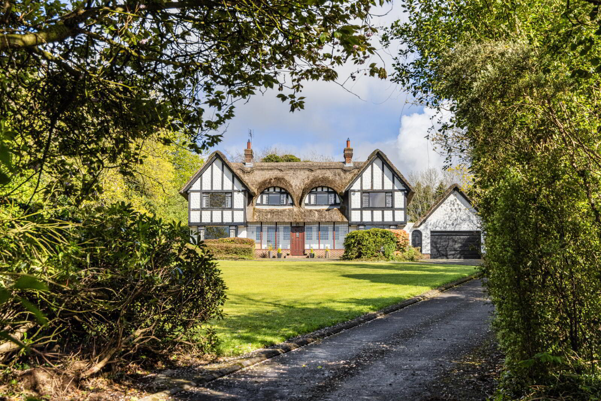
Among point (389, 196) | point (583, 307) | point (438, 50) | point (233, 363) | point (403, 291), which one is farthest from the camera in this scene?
point (389, 196)

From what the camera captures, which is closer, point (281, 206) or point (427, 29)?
point (427, 29)

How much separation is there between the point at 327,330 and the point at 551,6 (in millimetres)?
7478

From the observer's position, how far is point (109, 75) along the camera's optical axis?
5852mm

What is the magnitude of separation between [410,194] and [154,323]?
39779mm

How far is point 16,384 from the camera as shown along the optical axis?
505 centimetres

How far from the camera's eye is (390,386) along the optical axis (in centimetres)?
598

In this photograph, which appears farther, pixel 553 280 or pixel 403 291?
pixel 403 291

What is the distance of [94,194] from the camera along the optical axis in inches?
266

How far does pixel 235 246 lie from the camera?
38594mm

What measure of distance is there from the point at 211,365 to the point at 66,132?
3.94 m

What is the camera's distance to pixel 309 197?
4488 centimetres

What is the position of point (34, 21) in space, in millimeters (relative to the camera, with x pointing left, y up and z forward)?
(3188, 2148, 5504)

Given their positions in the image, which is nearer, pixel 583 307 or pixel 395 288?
pixel 583 307

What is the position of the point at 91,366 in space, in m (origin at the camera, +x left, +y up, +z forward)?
(2.56, -2.04, 5.64)

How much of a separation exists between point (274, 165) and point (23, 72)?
1612 inches

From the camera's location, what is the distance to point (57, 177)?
625 centimetres

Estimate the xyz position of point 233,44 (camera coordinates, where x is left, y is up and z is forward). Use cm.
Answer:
(83, 196, 575)

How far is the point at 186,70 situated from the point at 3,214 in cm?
290

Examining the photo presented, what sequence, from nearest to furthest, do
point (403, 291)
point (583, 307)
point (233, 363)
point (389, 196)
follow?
point (583, 307), point (233, 363), point (403, 291), point (389, 196)

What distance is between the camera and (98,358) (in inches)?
226

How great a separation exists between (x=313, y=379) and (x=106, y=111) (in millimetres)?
4687

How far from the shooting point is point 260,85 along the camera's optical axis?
6.54m
